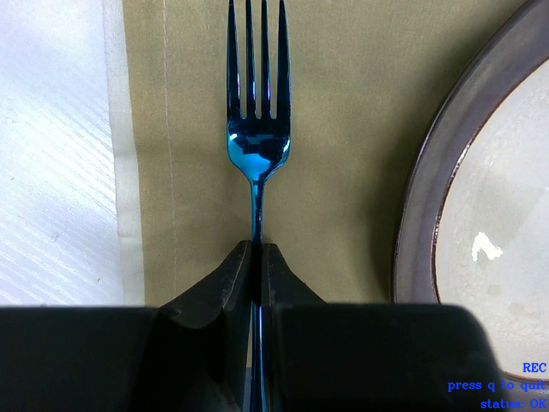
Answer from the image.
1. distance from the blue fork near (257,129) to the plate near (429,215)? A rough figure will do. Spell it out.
Seventy-seven millimetres
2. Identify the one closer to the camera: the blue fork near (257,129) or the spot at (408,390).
The spot at (408,390)
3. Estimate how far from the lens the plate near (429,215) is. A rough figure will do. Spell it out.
One hundred thirty-five millimetres
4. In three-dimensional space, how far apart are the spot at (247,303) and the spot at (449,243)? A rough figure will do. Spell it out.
Ninety-six millimetres
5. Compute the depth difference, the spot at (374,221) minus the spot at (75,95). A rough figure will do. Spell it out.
Twenty-seven millimetres
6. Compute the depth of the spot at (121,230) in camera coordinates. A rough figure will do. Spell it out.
One hundred thirty-nine millimetres
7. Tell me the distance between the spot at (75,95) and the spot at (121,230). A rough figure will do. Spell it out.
Fifty-four millimetres
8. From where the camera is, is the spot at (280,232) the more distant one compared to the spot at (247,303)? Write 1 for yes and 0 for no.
1
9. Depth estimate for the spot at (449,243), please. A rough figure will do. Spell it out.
One hundred fifty millimetres
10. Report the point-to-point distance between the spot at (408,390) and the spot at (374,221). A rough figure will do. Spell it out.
One hundred twenty-seven millimetres
